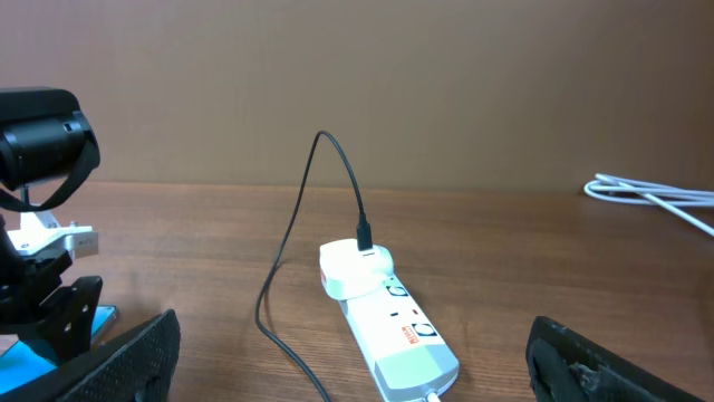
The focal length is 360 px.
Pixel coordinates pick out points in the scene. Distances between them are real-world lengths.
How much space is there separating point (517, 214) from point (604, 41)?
0.896 feet

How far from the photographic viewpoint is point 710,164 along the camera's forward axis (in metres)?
0.570

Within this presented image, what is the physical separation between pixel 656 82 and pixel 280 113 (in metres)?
0.575

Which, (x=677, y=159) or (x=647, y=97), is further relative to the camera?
(x=677, y=159)

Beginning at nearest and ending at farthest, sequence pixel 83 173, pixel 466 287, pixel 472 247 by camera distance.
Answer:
pixel 83 173
pixel 466 287
pixel 472 247

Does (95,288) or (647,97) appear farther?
(647,97)

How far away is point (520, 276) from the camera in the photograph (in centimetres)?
41.1

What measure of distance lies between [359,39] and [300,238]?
309 millimetres

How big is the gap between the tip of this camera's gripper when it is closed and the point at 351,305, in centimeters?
25.1

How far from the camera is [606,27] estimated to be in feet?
1.648

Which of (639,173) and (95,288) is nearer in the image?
(95,288)

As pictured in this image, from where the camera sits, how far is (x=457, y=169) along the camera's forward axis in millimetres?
621

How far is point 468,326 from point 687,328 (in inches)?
8.05

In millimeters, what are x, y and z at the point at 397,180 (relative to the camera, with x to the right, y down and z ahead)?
(78, -35, 641)

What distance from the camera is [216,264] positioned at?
445mm

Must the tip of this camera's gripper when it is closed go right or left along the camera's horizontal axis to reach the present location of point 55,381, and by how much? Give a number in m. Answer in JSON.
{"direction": "left", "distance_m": 0.050}

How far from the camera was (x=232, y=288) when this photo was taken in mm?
402

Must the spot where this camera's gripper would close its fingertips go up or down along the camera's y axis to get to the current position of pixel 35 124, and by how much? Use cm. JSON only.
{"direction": "up", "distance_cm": 8.8}

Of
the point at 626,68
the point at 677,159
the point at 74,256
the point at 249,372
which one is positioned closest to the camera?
the point at 249,372

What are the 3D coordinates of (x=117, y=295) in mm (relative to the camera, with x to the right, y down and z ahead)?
(-258, 104, 394)

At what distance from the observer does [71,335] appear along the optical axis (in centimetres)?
27.3

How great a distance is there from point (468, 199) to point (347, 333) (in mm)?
347

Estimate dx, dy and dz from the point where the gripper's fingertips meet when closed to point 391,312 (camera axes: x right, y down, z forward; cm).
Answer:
(3.4, 6.7, 23.4)

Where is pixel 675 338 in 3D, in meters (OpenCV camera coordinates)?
(0.293, 0.126, 0.326)

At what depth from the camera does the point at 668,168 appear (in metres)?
0.580

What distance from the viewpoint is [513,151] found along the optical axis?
59.6 centimetres

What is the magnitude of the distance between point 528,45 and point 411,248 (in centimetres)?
34.4
